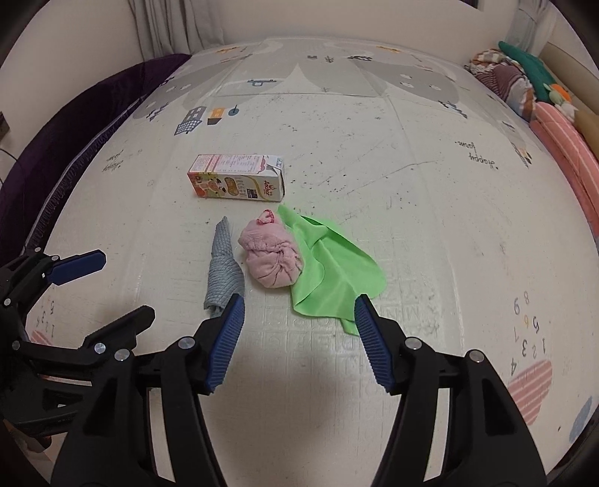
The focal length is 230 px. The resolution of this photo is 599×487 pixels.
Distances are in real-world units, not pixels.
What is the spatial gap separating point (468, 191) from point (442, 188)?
56 millimetres

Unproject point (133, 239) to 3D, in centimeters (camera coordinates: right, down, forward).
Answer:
(-23.7, -0.2, 26.8)

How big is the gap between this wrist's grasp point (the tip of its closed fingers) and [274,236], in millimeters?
87

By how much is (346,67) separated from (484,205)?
566 mm

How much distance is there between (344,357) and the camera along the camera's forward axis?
0.203 meters

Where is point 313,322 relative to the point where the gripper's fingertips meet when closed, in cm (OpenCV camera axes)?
(1.3, 4.6, 9.3)

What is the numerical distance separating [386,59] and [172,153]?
2.805 ft

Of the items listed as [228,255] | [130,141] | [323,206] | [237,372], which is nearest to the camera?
[237,372]

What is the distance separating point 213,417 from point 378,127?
49.2cm

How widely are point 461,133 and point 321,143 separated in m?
0.344

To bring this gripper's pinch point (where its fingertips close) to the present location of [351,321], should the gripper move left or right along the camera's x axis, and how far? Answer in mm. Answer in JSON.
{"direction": "right", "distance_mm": 51}

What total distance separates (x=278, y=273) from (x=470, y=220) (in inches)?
11.31

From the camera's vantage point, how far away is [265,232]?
205 millimetres

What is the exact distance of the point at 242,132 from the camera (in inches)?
14.62

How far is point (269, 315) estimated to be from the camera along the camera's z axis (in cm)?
22.7

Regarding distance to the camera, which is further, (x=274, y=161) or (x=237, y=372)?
(x=274, y=161)

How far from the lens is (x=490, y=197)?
0.976ft

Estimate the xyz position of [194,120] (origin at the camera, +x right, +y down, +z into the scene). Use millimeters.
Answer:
(-210, -241, 385)

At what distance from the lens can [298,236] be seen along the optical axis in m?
0.252

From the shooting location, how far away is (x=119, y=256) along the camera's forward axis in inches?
10.07

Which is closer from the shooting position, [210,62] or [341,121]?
[341,121]

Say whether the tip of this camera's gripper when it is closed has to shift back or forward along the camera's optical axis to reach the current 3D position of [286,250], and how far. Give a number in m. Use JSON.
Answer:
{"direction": "forward", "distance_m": 0.074}

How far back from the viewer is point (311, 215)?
282 millimetres

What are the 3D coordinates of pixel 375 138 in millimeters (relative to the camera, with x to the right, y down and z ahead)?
(131, -175, 354)

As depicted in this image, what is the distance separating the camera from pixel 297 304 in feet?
0.728

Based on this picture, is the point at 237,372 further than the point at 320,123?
No

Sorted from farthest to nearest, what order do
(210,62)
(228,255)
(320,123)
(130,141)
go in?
1. (210,62)
2. (130,141)
3. (320,123)
4. (228,255)
